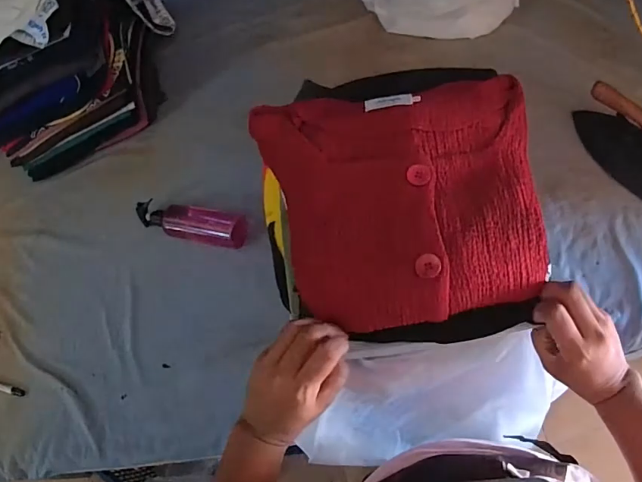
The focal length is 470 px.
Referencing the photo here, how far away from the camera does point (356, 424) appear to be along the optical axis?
1.726 ft

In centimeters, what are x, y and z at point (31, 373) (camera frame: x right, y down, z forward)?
(-51.0, 20.6, 67.0)

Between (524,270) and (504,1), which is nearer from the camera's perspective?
(524,270)

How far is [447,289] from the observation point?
0.366 m

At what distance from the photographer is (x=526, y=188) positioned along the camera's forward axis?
405mm

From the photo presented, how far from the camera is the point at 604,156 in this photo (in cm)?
64.8

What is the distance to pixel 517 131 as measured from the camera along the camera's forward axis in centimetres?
43.6

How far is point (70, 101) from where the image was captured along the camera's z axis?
668 mm

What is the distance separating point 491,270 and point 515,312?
5.3 centimetres

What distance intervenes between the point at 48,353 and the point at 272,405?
52.4 centimetres

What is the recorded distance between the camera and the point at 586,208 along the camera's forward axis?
0.618 metres

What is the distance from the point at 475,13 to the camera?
0.757m

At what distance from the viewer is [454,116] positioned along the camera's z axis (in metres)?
0.442

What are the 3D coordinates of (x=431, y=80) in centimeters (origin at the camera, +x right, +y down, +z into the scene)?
(12.8, -19.7, 53.3)

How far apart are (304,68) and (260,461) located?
638 mm

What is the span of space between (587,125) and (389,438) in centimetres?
58.9

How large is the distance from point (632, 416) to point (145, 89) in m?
0.907

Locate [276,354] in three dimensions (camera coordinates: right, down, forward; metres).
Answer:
(-0.039, 0.096, 0.391)

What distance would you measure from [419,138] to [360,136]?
0.185 feet
